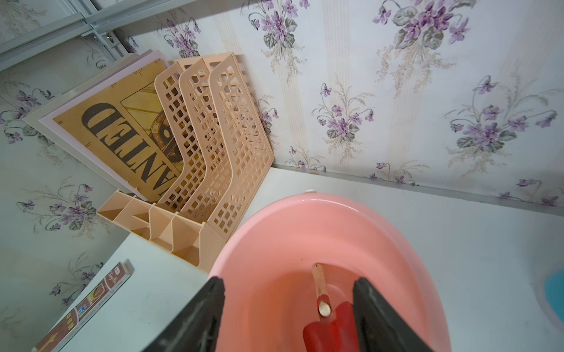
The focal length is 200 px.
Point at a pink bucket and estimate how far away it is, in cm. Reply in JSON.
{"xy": [371, 246], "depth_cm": 23.4}
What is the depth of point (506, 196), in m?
0.375
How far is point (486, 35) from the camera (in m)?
0.249
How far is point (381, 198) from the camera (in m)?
0.421
